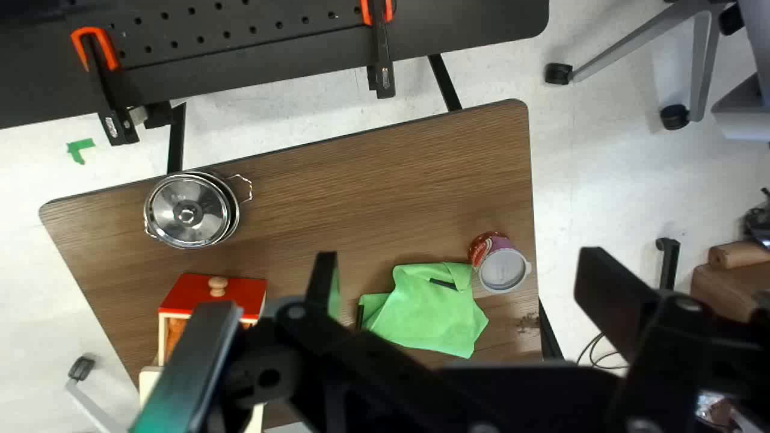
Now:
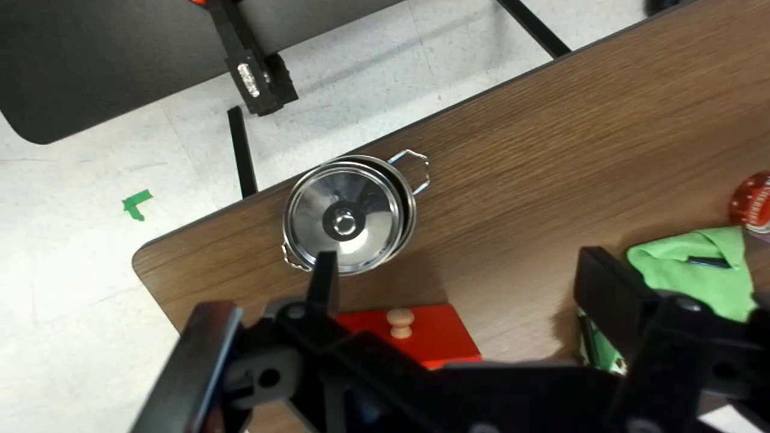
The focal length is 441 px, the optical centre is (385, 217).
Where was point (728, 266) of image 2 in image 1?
[456, 289]
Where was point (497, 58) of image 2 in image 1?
[416, 88]
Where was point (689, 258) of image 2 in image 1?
[431, 280]
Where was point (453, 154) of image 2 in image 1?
[278, 181]
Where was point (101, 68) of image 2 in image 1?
[26, 92]
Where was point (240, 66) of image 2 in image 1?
[107, 118]
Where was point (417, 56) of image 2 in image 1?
[347, 73]
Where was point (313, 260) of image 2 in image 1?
[163, 234]
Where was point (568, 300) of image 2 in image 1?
[354, 294]
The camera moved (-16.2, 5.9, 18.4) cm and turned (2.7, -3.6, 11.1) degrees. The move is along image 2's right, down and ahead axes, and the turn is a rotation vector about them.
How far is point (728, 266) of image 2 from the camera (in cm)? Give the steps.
In image 1: (456, 289)
Lens distortion: small
With the camera's turn undone = (456, 289) rotated by (-2.7, 3.6, -11.1) degrees = (500, 293)
Disparity in x = 500 − 728 = -228 px
Pixels from centre = 500 − 385 = 115 px
Depth = (focal length × move right − pixels from centre × move ahead) / disparity = (441 × (-16.2) − 115 × 18.4) / (-228) = (-7144.2 − 2116) / (-228) = -9260.2 / (-228) = 40.6 cm
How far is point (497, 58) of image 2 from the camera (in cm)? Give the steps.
In image 1: (416, 88)
Lens distortion: small
With the camera's turn undone = (416, 88) rotated by (-2.7, 3.6, -11.1) degrees = (420, 103)
Disparity in x = 420 − 497 = -77 px
Pixels from centre = 420 − 385 = 35 px
Depth = (focal length × move right − pixels from centre × move ahead) / disparity = (441 × (-16.2) − 35 × 18.4) / (-77) = (-7144.2 − 644) / (-77) = -7788.2 / (-77) = 101.1 cm
